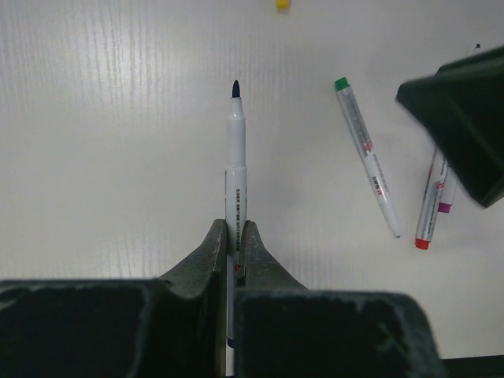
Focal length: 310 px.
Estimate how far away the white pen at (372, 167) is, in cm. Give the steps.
True size ≈ 13.1 cm
Edges: (339, 79), (398, 236)
Size in pixels = sqrt((398 - 339)^2 + (236 - 79)^2) = 168 px
Distance = focal length * true size / size in pixels = 310 * 13.1 / 168 = 24.2 cm
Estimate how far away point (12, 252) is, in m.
0.218
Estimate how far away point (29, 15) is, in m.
0.204
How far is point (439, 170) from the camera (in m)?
0.237
